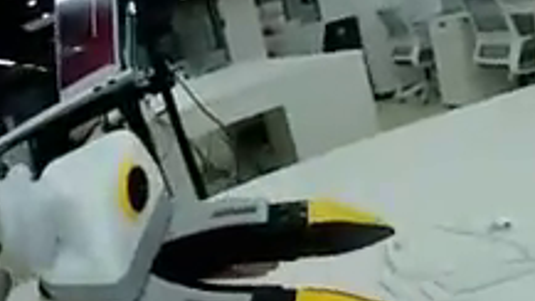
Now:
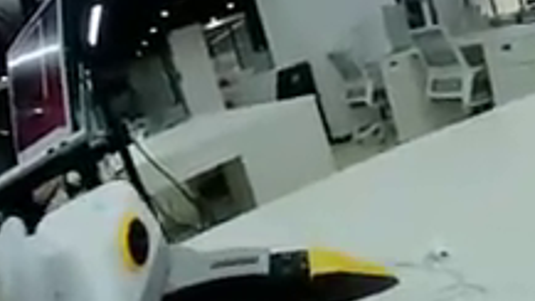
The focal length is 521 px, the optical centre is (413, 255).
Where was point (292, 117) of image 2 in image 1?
[336, 70]
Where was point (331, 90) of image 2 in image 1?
[378, 46]
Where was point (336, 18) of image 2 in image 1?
out of view
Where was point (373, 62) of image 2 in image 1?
[421, 22]
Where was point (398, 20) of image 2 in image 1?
out of view
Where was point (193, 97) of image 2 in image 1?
[235, 43]
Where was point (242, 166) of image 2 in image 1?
[284, 116]
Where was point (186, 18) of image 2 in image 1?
out of view
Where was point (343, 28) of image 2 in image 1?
out of view
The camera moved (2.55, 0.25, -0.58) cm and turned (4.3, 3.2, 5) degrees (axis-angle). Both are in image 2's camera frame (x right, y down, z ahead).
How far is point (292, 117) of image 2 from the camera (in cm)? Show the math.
Match in image 1: (336, 70)
Lens distortion: too large to triangulate
Depth ≈ 227.1 cm
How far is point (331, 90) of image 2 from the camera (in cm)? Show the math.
Match in image 1: (378, 46)
Lens distortion: too large to triangulate
Depth ≈ 471.1 cm
